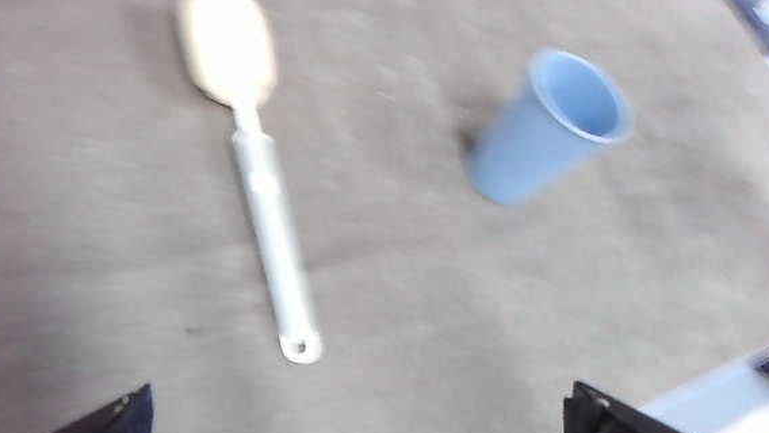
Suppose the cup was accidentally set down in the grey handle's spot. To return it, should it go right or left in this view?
Right
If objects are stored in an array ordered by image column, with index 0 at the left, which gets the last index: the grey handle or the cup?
The cup
